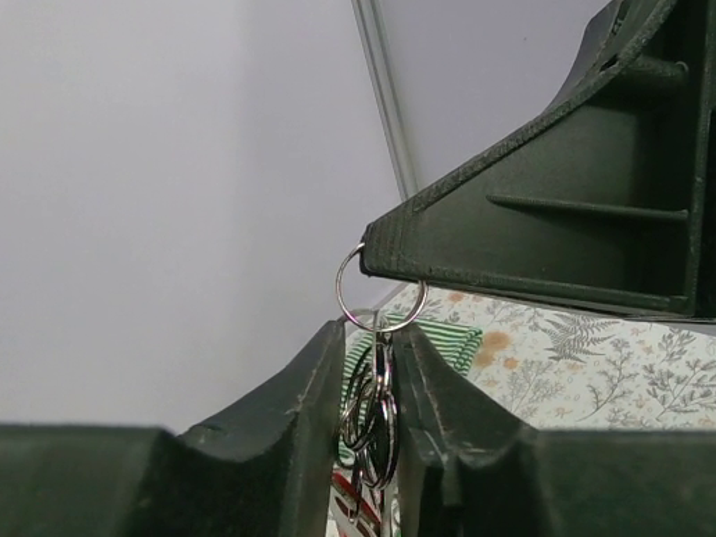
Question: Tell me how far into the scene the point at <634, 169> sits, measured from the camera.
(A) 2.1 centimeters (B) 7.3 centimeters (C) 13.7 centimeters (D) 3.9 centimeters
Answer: C

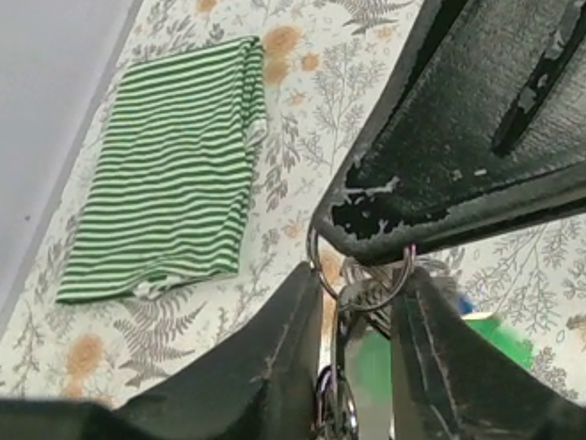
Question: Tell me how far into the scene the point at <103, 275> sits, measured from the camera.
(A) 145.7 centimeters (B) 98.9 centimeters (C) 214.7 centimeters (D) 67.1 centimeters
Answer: D

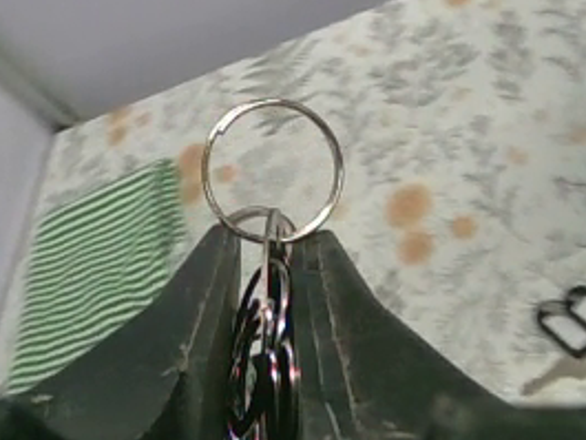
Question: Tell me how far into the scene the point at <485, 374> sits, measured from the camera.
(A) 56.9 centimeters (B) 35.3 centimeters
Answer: A

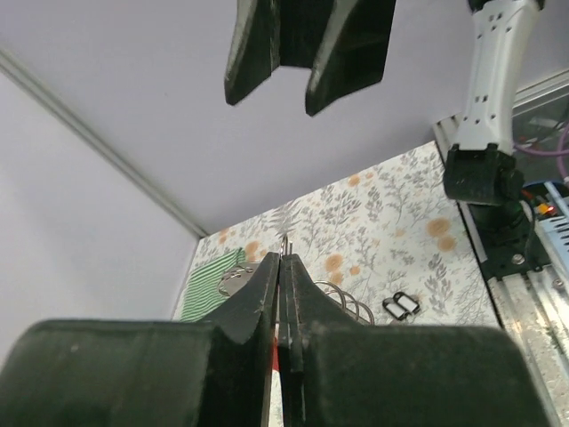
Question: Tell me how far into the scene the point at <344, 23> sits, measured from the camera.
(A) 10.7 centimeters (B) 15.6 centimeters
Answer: B

